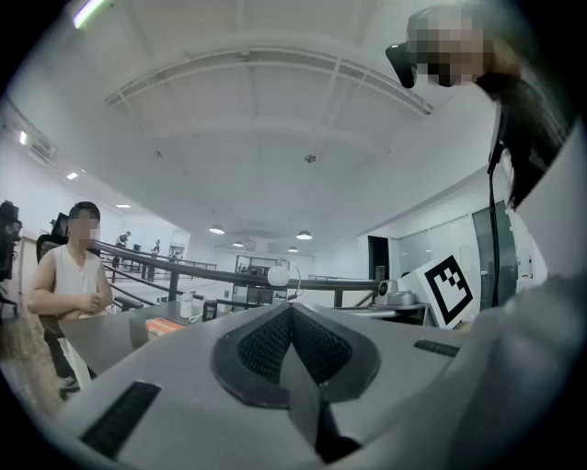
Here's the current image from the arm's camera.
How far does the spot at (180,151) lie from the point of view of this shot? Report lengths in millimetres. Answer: Depth: 2496 millimetres.
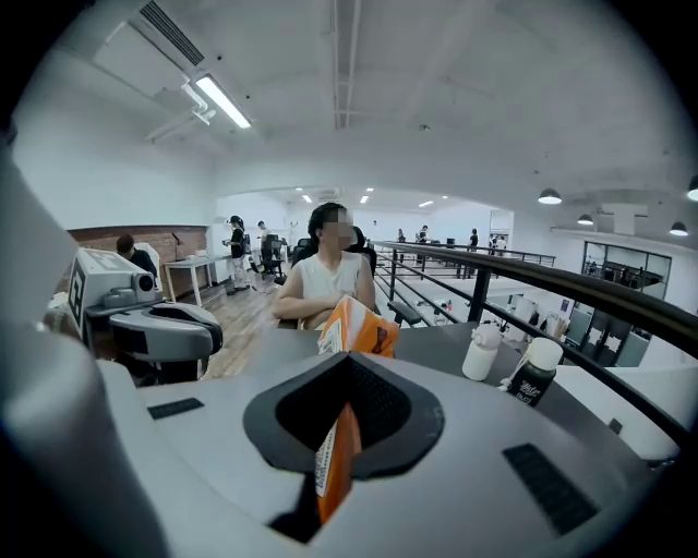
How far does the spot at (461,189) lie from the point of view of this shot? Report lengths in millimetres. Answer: Depth: 2982 millimetres.
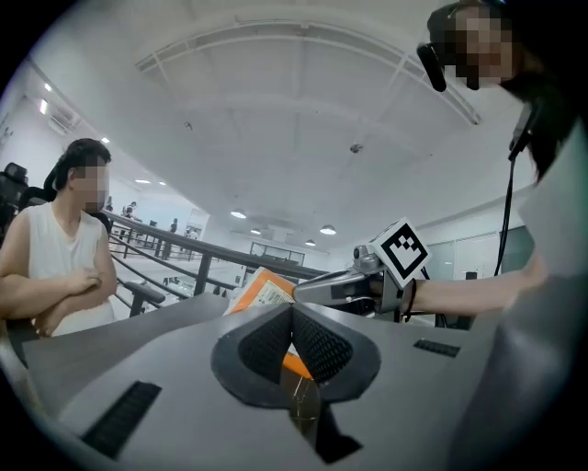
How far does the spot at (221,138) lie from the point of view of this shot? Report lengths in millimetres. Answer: Depth: 2733 millimetres.
